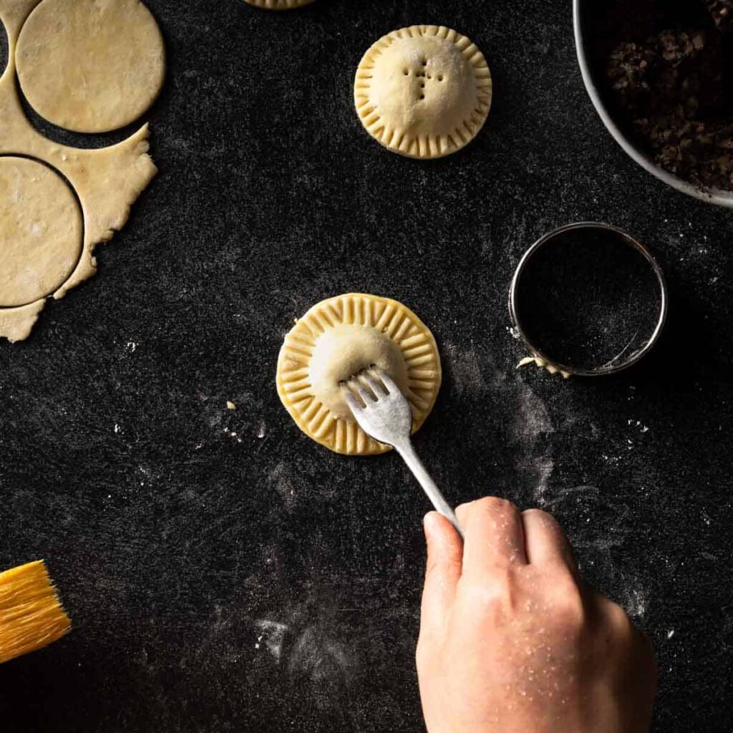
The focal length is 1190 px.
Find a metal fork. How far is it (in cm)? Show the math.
Pixel: (392, 426)
Endpoints: (358, 374), (462, 538)
Span in pixels = √((462 - 358)² + (538 - 374)²) = 194 px
True span ≈ 9.1 cm
Distance = focal length · true span / span in pixels = 1190 · 9.1 / 194 = 55.8 cm
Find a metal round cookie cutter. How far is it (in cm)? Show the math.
Pixel: (595, 283)
Endpoints: (513, 278), (666, 313)
Span in pixels = √((666 - 513)² + (313 - 278)²) = 157 px
True span ≈ 7.5 cm
Distance = focal length · true span / span in pixels = 1190 · 7.5 / 157 = 56.8 cm
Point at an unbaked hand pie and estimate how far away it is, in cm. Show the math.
Pixel: (347, 355)
Endpoints: (284, 404), (426, 327)
Span in pixels = √((426 - 284)² + (404 - 327)²) = 162 px
True span ≈ 7.8 cm
Distance = focal length · true span / span in pixels = 1190 · 7.8 / 162 = 57.3 cm
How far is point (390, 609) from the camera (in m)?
0.574
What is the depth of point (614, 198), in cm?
58.2
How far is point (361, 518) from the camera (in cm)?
57.6
